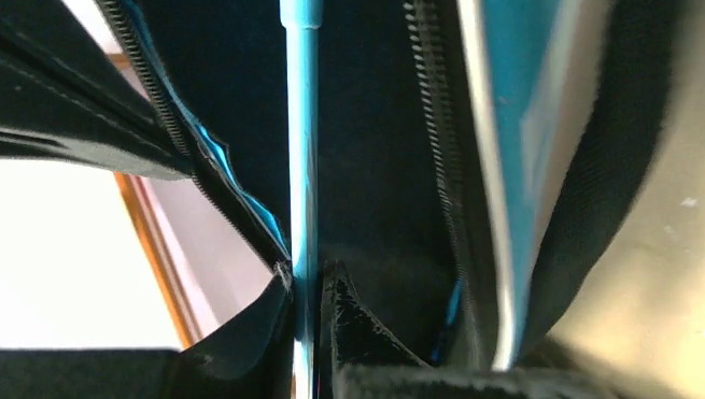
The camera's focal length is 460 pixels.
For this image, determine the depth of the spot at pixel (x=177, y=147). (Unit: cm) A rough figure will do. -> Around 14 cm
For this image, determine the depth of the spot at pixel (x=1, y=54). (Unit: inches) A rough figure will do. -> Around 4 in
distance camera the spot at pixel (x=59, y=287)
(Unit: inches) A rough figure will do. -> Around 22 in
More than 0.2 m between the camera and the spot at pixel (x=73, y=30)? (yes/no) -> No
